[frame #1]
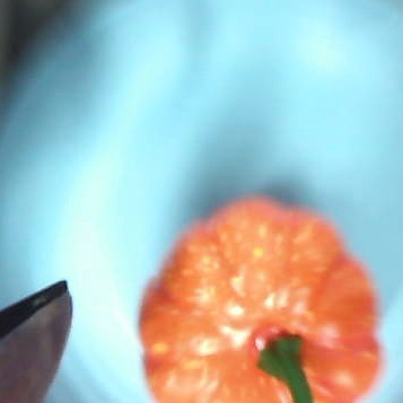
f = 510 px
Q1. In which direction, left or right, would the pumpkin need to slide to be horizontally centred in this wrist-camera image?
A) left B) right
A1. A) left

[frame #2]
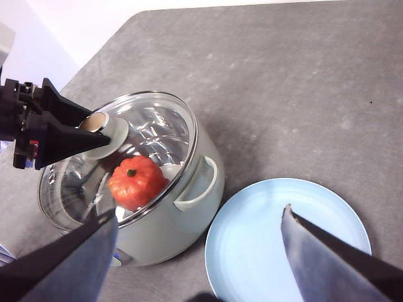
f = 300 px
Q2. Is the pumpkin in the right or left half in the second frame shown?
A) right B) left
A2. B) left

